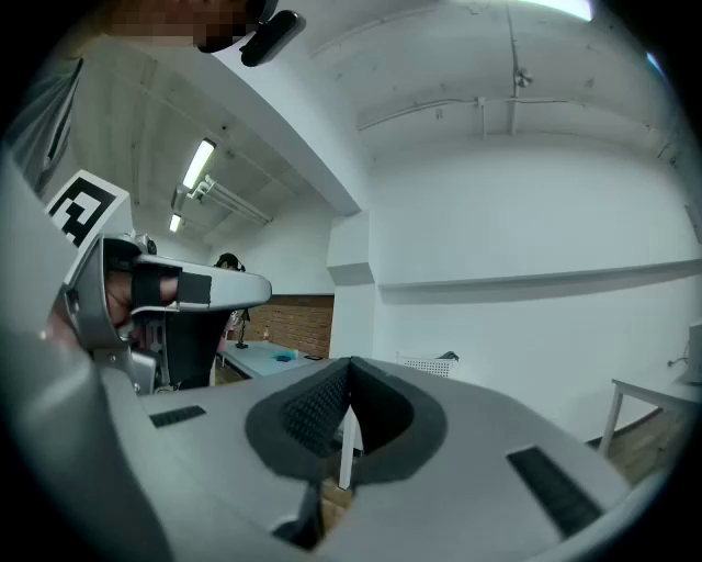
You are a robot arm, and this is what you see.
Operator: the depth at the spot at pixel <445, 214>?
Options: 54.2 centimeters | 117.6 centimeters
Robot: 117.6 centimeters
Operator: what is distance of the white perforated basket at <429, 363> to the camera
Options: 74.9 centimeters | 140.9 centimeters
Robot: 74.9 centimeters
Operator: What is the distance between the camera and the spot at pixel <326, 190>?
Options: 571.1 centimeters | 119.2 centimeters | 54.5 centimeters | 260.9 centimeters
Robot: 119.2 centimeters
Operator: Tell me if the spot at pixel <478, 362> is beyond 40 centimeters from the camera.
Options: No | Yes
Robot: Yes
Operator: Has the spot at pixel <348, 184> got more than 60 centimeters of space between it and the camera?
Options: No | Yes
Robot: Yes
